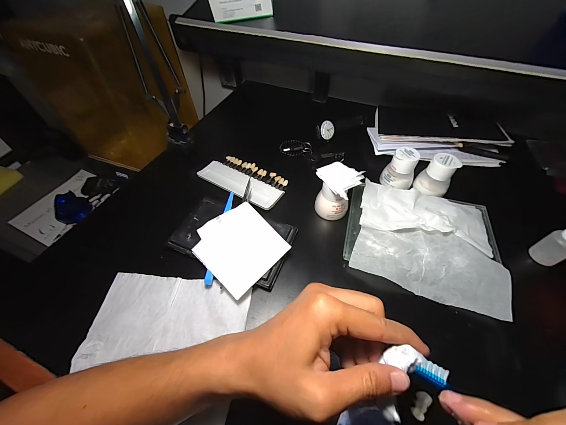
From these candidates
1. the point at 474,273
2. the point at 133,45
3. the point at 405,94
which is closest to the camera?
the point at 474,273

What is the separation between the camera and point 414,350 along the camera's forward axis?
18.0 cm

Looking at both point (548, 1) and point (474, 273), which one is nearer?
point (474, 273)

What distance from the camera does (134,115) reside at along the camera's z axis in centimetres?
51.4

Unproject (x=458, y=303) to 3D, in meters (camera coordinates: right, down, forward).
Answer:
(0.209, 0.109, 0.293)

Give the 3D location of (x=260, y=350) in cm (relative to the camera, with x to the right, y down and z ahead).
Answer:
(-1.7, 10.2, 18.1)

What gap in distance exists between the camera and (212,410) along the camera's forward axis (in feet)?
0.75

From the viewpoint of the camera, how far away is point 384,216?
0.36 m

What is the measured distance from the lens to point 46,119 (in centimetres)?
63.1

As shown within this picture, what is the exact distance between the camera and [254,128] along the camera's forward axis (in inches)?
28.32

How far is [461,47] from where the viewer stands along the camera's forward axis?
463 mm

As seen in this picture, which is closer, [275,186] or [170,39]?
[275,186]

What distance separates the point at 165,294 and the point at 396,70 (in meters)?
0.61

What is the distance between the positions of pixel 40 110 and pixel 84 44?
374mm

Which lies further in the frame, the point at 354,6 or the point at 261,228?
the point at 354,6

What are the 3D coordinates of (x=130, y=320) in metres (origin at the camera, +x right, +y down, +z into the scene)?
(-0.172, 0.121, 0.277)

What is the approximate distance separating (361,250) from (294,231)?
94 mm

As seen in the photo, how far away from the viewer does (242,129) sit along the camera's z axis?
69.5cm

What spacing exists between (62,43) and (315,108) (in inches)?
22.25

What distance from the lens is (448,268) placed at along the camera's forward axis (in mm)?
306

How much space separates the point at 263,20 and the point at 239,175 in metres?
0.26

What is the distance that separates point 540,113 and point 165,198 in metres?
0.75

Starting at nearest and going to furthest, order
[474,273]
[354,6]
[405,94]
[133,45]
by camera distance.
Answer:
[474,273] → [133,45] → [354,6] → [405,94]
